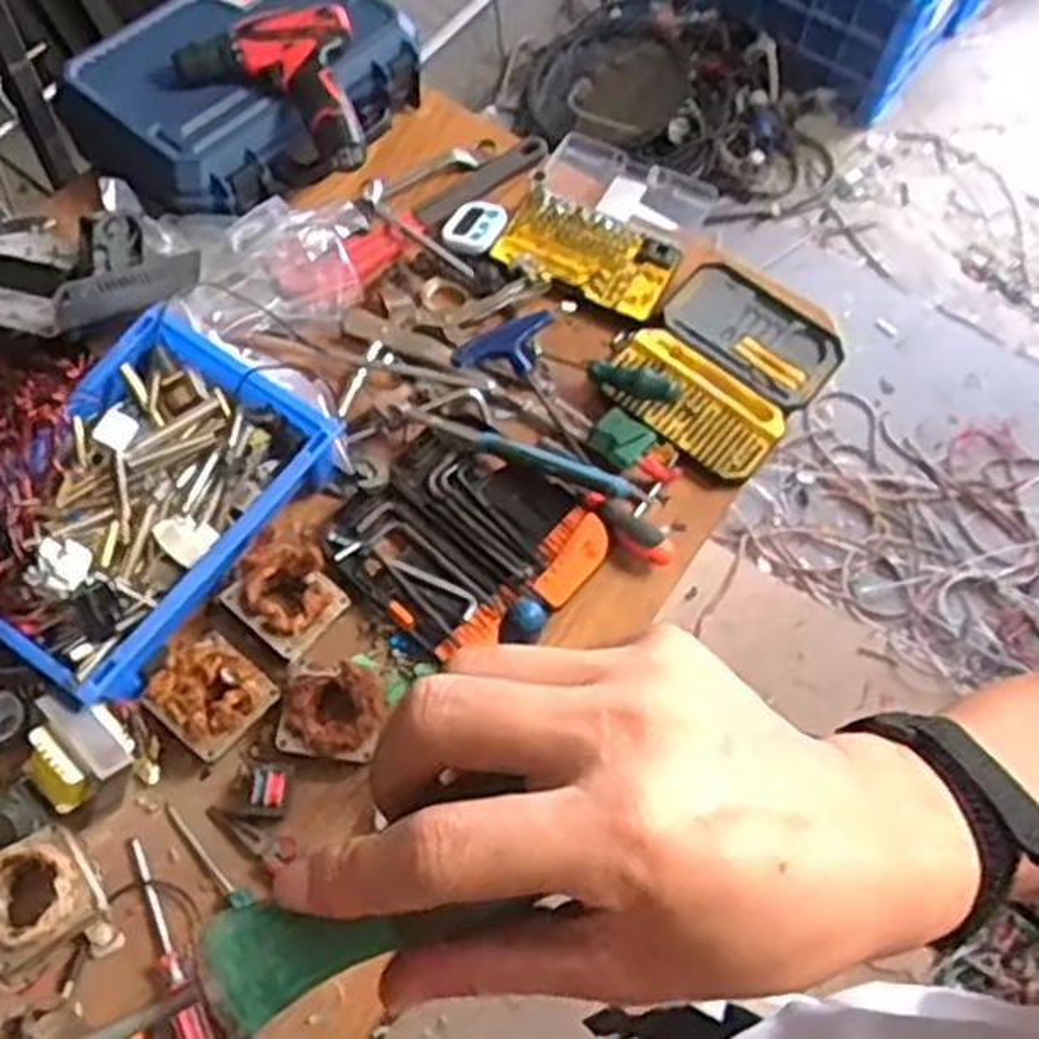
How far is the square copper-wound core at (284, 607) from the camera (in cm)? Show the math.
Edges: (245, 553), (327, 629)
Real size: about 9.9 cm
Size in pixels = sqrt((327 - 245)^2 + (629 - 553)^2) = 112 px
Focal length: about 1000 px
Distance from the camera = focal length * real size / size in pixels = 1000 * 9.9 / 112 = 88.4 cm
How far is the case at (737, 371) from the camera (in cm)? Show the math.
Edges: (781, 289), (662, 438)
Real size: about 20.1 cm
Size in pixels = sqrt((781 - 662)^2 + (438 - 289)^2) = 191 px
Distance from the camera = focal length * real size / size in pixels = 1000 * 20.1 / 191 = 105.2 cm
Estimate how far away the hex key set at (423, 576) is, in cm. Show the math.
Edges: (354, 495), (487, 643)
Real size: about 18.1 cm
Size in pixels = sqrt((487 - 354)^2 + (643 - 495)^2) = 199 px
Distance from the camera = focal length * real size / size in pixels = 1000 * 18.1 / 199 = 91.0 cm
